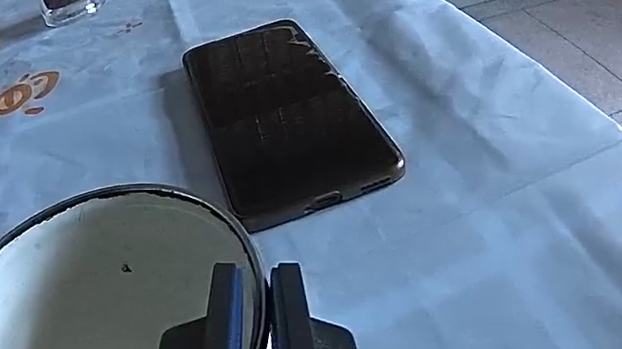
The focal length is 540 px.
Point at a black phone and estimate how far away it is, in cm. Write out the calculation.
Location: (297, 142)
Edge pixels: (211, 144), (357, 95)
Apparent span = √((357 − 211)² + (144 − 95)²) = 154 px
Physical span ≈ 7.3 cm
Distance = focal length × physical span ÷ apparent span = 540 × 7.3 ÷ 154 = 25.6 cm
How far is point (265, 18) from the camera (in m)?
0.370
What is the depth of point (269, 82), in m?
0.288
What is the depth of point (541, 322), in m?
0.148
